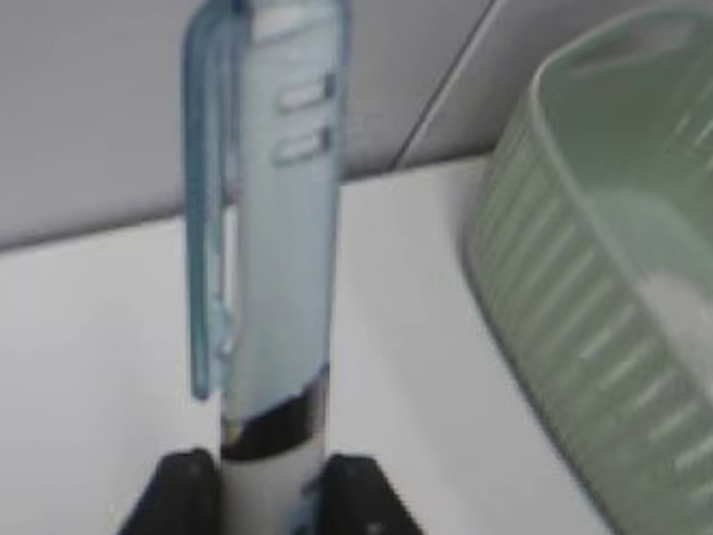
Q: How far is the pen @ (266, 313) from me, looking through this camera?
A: Its depth is about 9.6 centimetres.
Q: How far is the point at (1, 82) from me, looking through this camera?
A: Its depth is about 31.3 centimetres.
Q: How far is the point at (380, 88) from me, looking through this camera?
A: Its depth is about 41.4 centimetres.
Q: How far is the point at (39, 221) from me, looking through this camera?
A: Its depth is about 38.5 centimetres.
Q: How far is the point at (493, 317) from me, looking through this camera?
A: Its depth is about 42.7 centimetres.
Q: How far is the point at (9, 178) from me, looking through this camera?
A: Its depth is about 36.0 centimetres.
